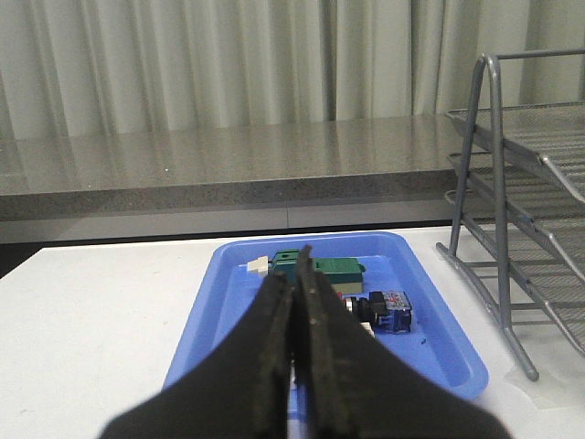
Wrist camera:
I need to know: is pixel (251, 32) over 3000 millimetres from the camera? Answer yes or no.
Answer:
No
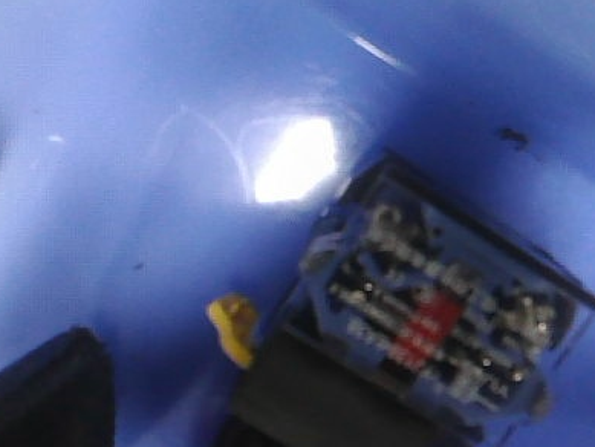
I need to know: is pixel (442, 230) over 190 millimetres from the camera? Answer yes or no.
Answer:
No
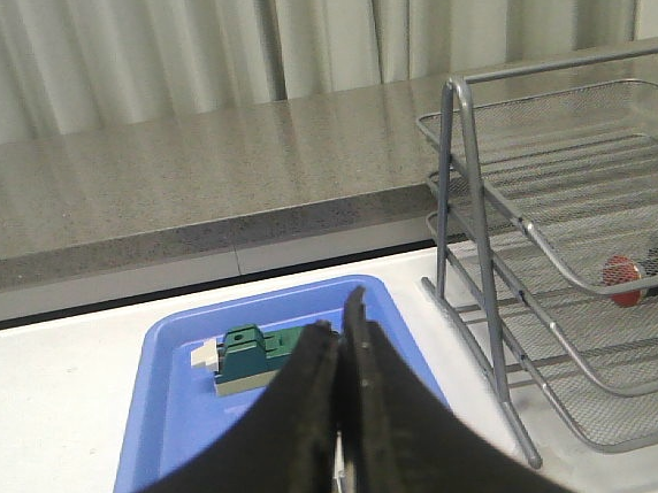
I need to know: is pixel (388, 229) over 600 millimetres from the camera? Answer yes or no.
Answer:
Yes
